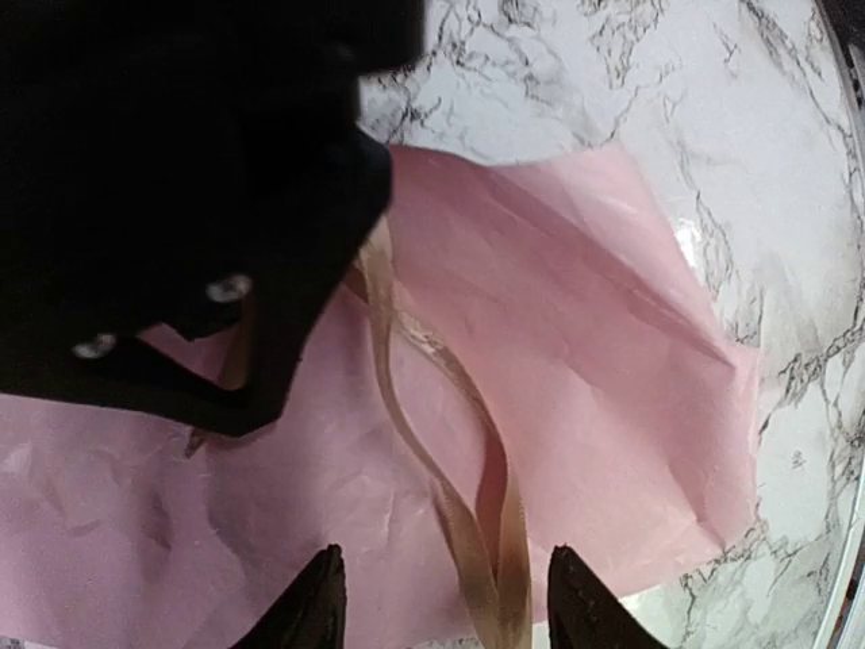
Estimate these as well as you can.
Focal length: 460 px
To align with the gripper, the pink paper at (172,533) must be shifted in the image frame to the right.
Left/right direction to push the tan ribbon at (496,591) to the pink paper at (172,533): left.
